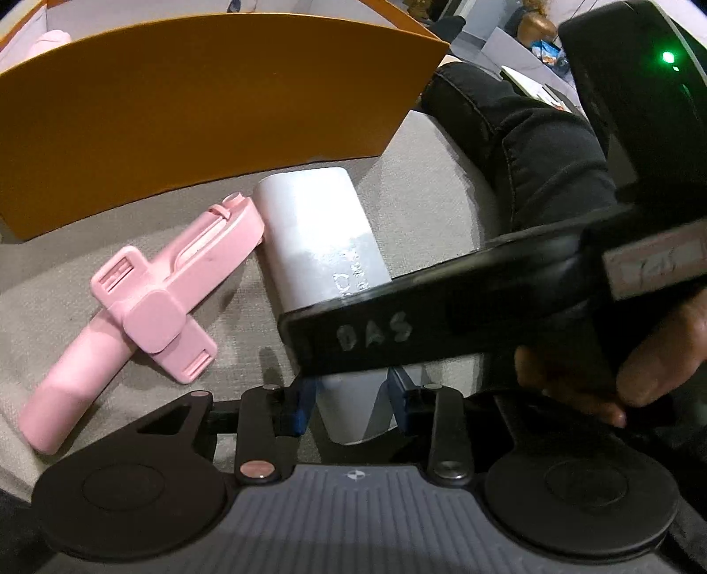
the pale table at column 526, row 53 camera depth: 171.5 centimetres
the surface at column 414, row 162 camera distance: 28.5 centimetres
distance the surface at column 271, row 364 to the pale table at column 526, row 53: 274.8 centimetres
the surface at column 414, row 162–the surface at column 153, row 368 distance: 26.5 centimetres
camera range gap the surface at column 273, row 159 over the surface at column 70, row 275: 7.2 centimetres
